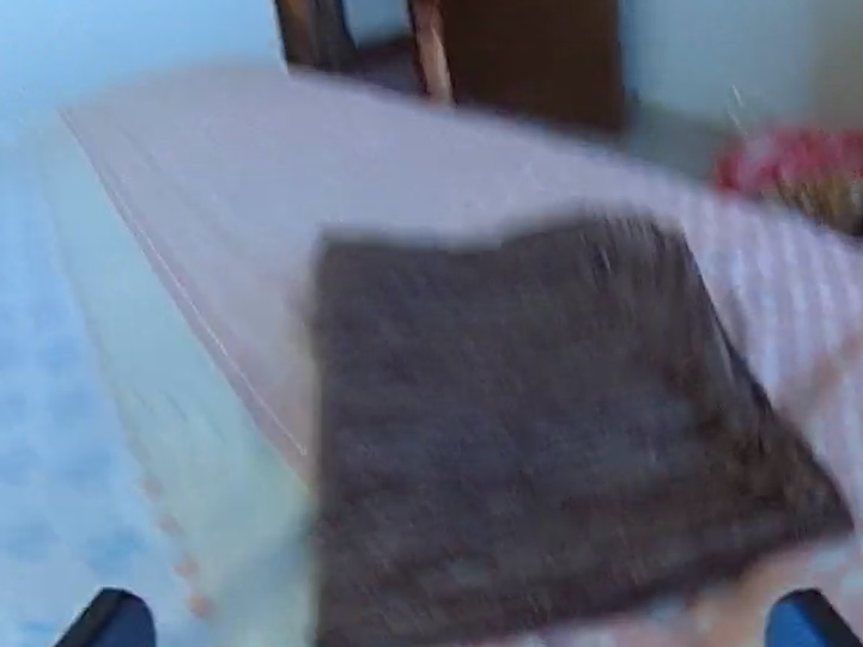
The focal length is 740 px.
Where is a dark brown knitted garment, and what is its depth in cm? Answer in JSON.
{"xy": [549, 427], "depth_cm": 30.8}
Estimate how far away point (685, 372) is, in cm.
30.8
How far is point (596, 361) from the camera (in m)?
0.329
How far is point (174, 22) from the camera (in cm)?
205.4
